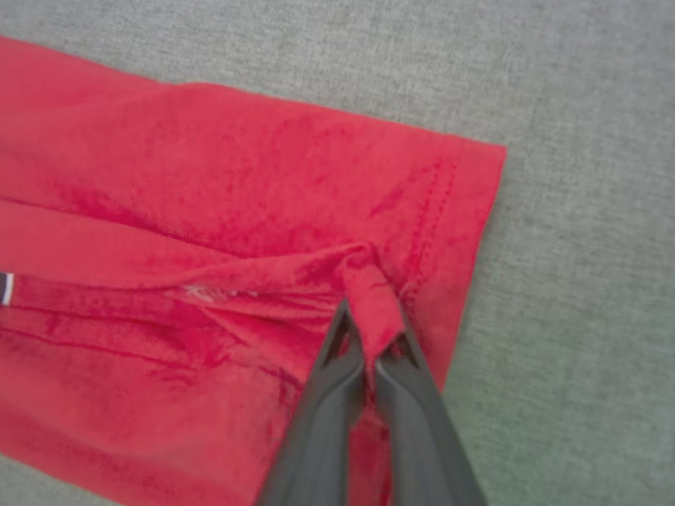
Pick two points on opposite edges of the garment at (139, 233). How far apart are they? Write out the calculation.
Physical size: about 13.1 cm
Edges: (83, 487), (173, 85)
Size in pixels = sqrt((173 - 83)^2 + (487 - 85)^2) = 412 px
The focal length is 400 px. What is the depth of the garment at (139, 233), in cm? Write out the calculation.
Distance from the camera = focal length * physical size / size in pixels = 400 * 13.1 / 412 = 12.7 cm
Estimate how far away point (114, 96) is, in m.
0.132
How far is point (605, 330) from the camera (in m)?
0.108
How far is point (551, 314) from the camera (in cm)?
11.1
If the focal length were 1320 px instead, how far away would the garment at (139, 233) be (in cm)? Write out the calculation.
Distance from the camera = focal length * physical size / size in pixels = 1320 * 13.1 / 412 = 42.0 cm
